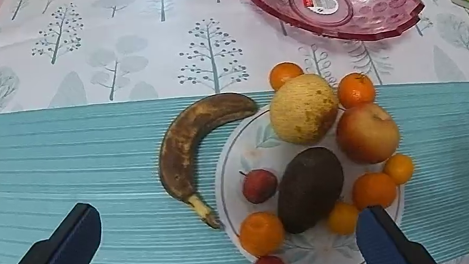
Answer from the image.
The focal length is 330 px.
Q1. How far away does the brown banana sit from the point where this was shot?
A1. About 33.5cm.

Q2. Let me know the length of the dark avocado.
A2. About 8.2cm.

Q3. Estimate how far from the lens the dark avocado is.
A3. About 27.5cm.

